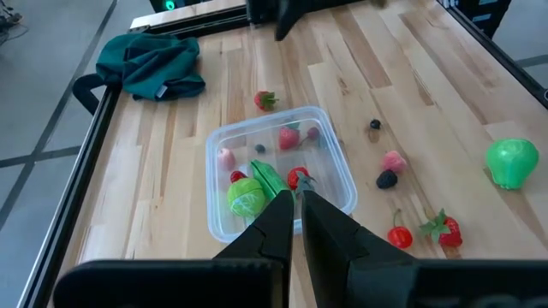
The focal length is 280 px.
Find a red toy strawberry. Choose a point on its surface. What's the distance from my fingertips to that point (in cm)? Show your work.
Where the fingertips would meet: at (301, 205), depth ≈ 11.0 cm
Red toy strawberry: at (440, 228), depth ≈ 31.6 cm
Ahead = object depth - fingertip depth = 31.6 - 11.0 = 20.6 cm
Right of the fingertips ≈ 17.9 cm
Down from the fingertips ≈ 6.3 cm
Straight-line distance = √(ahead² + right² + down²) = √(20.6² + 17.9² + 6.3²) = 28.0 cm
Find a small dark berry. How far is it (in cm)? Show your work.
Location: (387, 180)
Opposite edges: (376, 184), (396, 175)
Size in pixels = √((396 - 376)² + (184 - 175)²) = 22 px
Real size ≈ 2.8 cm
Distance from the camera = focal length · real size / size in pixels = 280 · 2.8 / 22 = 35.6 cm
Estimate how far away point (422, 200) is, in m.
0.359
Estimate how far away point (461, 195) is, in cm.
35.4
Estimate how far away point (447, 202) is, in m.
0.352
